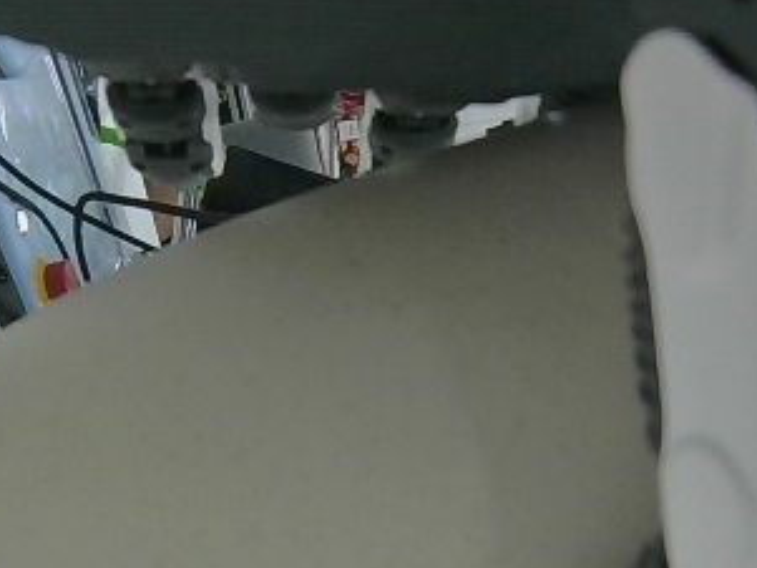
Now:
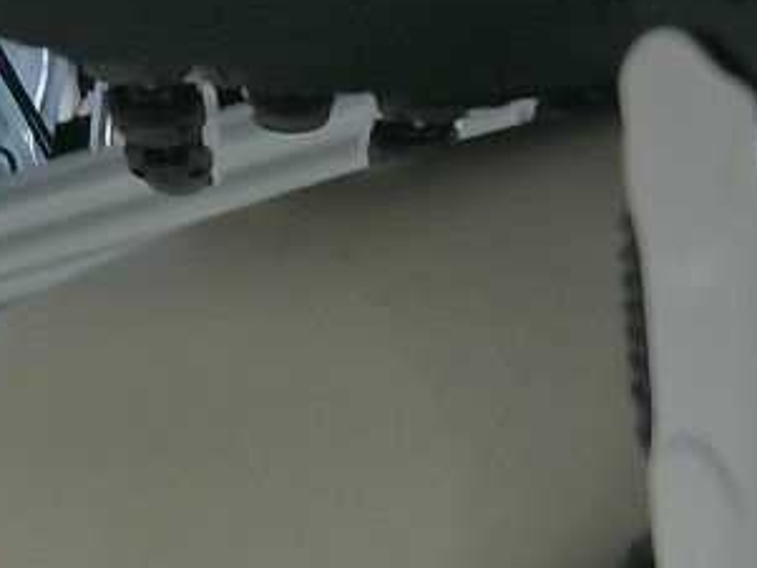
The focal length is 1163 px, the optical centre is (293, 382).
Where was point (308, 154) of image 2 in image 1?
hidden
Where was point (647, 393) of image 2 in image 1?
on the gripper
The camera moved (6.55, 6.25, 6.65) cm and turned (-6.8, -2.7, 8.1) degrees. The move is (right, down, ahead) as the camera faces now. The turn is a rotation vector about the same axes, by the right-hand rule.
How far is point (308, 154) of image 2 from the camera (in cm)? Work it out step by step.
Match in image 1: hidden, so can't triangulate
Depth by eye: about 46.8 cm
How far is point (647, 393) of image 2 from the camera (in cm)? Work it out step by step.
Match in image 1: it moves with the camera, so can't triangulate
Depth by eye: about 9.2 cm
